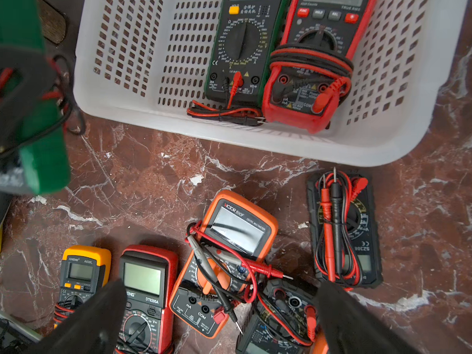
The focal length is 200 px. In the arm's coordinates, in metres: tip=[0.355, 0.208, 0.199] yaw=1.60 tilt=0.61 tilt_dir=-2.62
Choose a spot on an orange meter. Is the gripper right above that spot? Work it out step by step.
Orange meter: pixel (238, 229)
Where the gripper would land: (259, 230)
Gap right in the image ≈ -0.024 m
Gap up in the image ≈ -0.001 m
Image right, in the arm's axes = (cos(yaw), sin(yaw)) = (cos(1.60), sin(1.60)) = (-0.029, 1.000)
Image up, in the arm's axes = (-sin(yaw), cos(yaw)) = (-1.000, -0.029)
Move = gap right · image right + gap up · image up = -0.024 · (-0.029, 1.000) + (-0.001) · (-1.000, -0.029) = (0.002, -0.024) m
Target = tip + move = (0.355, 0.208) + (0.002, -0.024) = (0.357, 0.184) m
Length of the move = √(0.002² + (-0.024)²) = 0.024 m
Lined up (within 0.02 m)? 0.024 ≥ 0.02, so no
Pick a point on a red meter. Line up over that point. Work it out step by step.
Red meter: pixel (313, 68)
Where the gripper would land: (259, 230)
Gap right in the image ≈ 0.055 m
Gap up in the image ≈ 0.150 m
Image right, in the arm's axes = (cos(yaw), sin(yaw)) = (cos(1.60), sin(1.60)) = (-0.029, 1.000)
Image up, in the arm's axes = (-sin(yaw), cos(yaw)) = (-1.000, -0.029)
Move = gap right · image right + gap up · image up = 0.055 · (-0.029, 1.000) + 0.150 · (-1.000, -0.029) = (-0.152, 0.051) m
Target = tip + move = (0.355, 0.208) + (-0.152, 0.051) = (0.203, 0.259) m
Length of the move = √((-0.152)² + 0.051²) = 0.160 m
Lined up to begin with (within 0.02 m)? 0.160 ≥ 0.02, so no
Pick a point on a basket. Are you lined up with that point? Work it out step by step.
Basket: pixel (345, 151)
Where the gripper would land: (259, 230)
Gap right in the image ≈ 0.073 m
Gap up in the image ≈ 0.071 m
Image right, in the arm's axes = (cos(yaw), sin(yaw)) = (cos(1.60), sin(1.60)) = (-0.029, 1.000)
Image up, in the arm's axes = (-sin(yaw), cos(yaw)) = (-1.000, -0.029)
Move = gap right · image right + gap up · image up = 0.073 · (-0.029, 1.000) + 0.071 · (-1.000, -0.029) = (-0.073, 0.071) m
Target = tip + move = (0.355, 0.208) + (-0.073, 0.071) = (0.282, 0.279) m
Length of the move = √((-0.073)² + 0.071²) = 0.102 m
Lined up (within 0.02 m)? 0.102 ≥ 0.02, so no
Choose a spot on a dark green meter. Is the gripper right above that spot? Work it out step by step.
Dark green meter: pixel (238, 47)
Where the gripper would land: (259, 230)
Gap right in the image ≈ -0.027 m
Gap up in the image ≈ 0.208 m
Image right, in the arm's axes = (cos(yaw), sin(yaw)) = (cos(1.60), sin(1.60)) = (-0.029, 1.000)
Image up, in the arm's axes = (-sin(yaw), cos(yaw)) = (-1.000, -0.029)
Move = gap right · image right + gap up · image up = -0.027 · (-0.029, 1.000) + 0.208 · (-1.000, -0.029) = (-0.207, -0.033) m
Target = tip + move = (0.355, 0.208) + (-0.207, -0.033) = (0.148, 0.175) m
Length of the move = √((-0.207)² + (-0.033)²) = 0.210 m
Lined up (within 0.02 m)? 0.210 ≥ 0.02, so no
